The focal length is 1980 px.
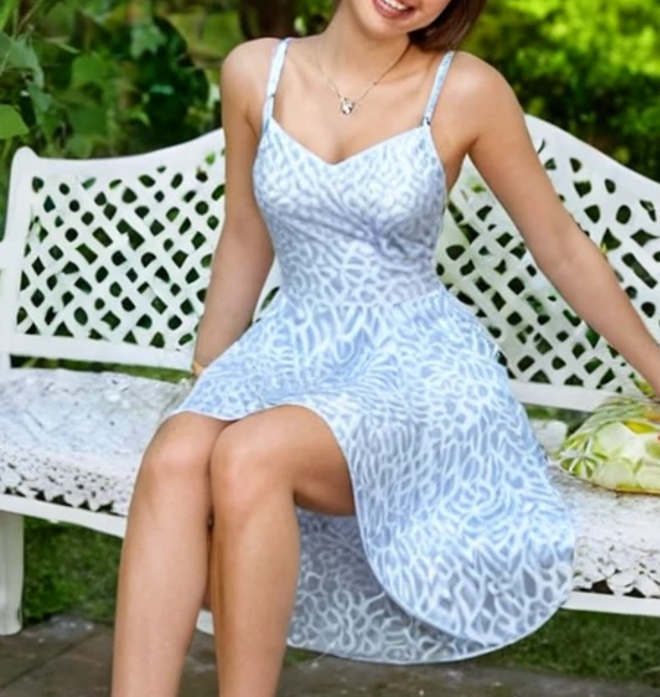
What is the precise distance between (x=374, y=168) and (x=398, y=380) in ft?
1.12

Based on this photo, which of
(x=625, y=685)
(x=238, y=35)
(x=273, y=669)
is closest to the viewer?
(x=273, y=669)

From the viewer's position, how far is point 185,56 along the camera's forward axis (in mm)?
5425

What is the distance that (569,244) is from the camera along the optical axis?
3.13 metres

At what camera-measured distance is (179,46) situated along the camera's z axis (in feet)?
17.5

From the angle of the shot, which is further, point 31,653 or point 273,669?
point 31,653

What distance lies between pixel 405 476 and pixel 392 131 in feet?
1.89

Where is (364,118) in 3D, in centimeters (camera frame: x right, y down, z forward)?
(6, -37, 316)

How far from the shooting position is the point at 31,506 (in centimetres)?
335

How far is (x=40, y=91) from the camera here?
390 cm

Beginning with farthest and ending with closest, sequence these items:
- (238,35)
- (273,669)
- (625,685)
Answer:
(238,35) → (625,685) → (273,669)

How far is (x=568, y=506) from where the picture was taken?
299 centimetres

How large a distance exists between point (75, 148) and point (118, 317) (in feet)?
1.58

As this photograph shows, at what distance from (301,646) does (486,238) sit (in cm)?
86

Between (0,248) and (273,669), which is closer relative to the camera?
(273,669)

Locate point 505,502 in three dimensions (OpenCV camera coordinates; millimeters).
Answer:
(264, 232, 2974)

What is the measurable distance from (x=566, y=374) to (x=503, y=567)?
704 mm

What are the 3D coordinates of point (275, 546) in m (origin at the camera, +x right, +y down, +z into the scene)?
(-0.08, 0.27, 2.69)

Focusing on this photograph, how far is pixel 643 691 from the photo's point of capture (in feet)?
11.9

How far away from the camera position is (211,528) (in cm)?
280

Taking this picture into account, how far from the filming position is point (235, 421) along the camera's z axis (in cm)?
282

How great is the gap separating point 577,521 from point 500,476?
0.14 metres

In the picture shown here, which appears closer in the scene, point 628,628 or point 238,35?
point 628,628
